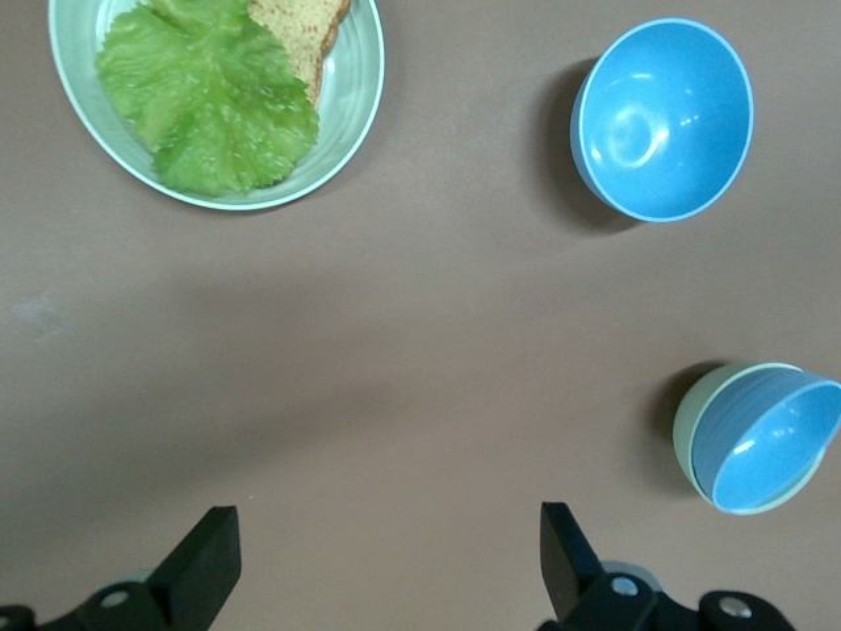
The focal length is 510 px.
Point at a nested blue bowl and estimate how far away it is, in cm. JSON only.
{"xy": [766, 443], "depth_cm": 45.4}
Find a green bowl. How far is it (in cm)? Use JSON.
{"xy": [683, 423], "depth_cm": 42.2}
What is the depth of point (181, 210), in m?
0.357
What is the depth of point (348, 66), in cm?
35.5
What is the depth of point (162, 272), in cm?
36.2
